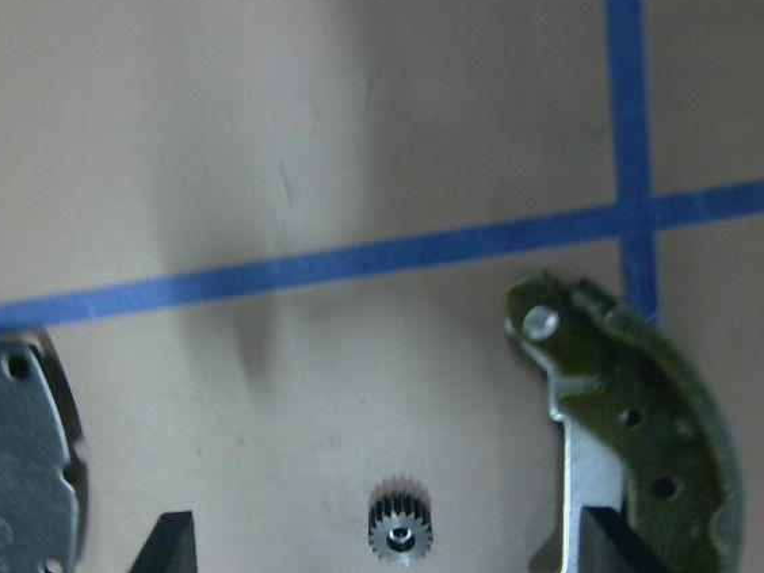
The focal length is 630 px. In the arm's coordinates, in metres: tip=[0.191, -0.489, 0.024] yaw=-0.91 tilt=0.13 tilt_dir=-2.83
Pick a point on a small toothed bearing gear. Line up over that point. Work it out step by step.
Small toothed bearing gear: at (400, 523)
Going straight down, the gripper lands at: (379, 433)
Gap right in the picture ≈ 0.007 m
Gap up in the picture ≈ -0.030 m
Picture right, in the arm's axes = (cos(yaw), sin(yaw)) = (cos(-0.91), sin(-0.91)) = (0.614, -0.790)
Picture up, in the arm's axes = (-sin(yaw), cos(yaw)) = (0.790, 0.614)
Move = gap right × picture right + gap up × picture up = 0.007 × (0.614, -0.790) + (-0.030) × (0.790, 0.614) = (-0.019, -0.024) m
Target = tip + move = (0.191, -0.489) + (-0.019, -0.024) = (0.172, -0.513) m
Distance to move = √((-0.019)² + (-0.024)²) = 0.031 m
Lined up already (within 0.02 m)? 0.031 ≥ 0.02, so no
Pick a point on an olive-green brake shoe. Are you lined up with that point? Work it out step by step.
Olive-green brake shoe: at (627, 438)
Going straight down, the gripper lands at: (379, 433)
Gap right in the picture ≈ 0.073 m
Gap up in the picture ≈ 0.008 m
Picture right, in the arm's axes = (cos(yaw), sin(yaw)) = (cos(-0.91), sin(-0.91)) = (0.614, -0.790)
Picture up, in the arm's axes = (-sin(yaw), cos(yaw)) = (0.790, 0.614)
Move = gap right × picture right + gap up × picture up = 0.073 × (0.614, -0.790) + 0.008 × (0.790, 0.614) = (0.051, -0.053) m
Target = tip + move = (0.191, -0.489) + (0.051, -0.053) = (0.242, -0.542) m
Distance to move = √(0.051² + (-0.053)²) = 0.074 m
Lined up (within 0.02 m)? 0.074 ≥ 0.02, so no
